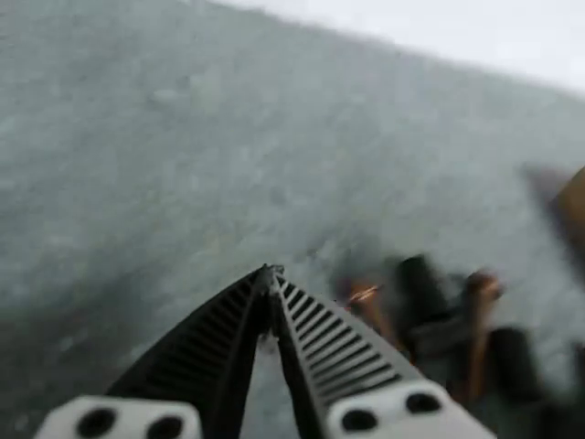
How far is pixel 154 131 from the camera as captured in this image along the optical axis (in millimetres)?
267

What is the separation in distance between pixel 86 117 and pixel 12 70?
68mm

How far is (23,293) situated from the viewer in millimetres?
186

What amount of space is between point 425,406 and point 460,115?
1.067 ft

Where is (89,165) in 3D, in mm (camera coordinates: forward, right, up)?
(239, -117, 31)

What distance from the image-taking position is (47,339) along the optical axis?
176 millimetres

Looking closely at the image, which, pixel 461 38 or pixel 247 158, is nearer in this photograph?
pixel 247 158

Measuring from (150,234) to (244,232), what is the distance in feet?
0.164

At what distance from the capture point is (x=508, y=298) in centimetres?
23.9

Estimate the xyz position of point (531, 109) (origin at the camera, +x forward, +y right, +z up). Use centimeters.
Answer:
(38.7, 22.4, 10.3)

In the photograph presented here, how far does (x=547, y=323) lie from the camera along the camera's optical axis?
0.234m

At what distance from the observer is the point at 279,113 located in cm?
30.4

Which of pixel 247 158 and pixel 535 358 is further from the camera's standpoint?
pixel 247 158

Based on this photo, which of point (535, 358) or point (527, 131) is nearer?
point (535, 358)

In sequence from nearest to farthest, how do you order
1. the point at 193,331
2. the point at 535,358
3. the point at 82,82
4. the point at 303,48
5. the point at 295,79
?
the point at 193,331, the point at 535,358, the point at 82,82, the point at 295,79, the point at 303,48

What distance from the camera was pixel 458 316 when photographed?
8.26 inches

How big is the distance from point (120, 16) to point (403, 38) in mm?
265

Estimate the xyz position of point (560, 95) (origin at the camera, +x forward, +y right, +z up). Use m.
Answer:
(0.417, 0.271, 0.125)

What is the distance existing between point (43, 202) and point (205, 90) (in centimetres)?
13.9

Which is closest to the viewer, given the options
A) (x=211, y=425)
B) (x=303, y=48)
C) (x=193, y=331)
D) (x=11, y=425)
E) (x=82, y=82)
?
(x=211, y=425)

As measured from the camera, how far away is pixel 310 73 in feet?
1.136

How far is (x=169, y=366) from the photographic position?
91mm

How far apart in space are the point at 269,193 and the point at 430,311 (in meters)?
0.114
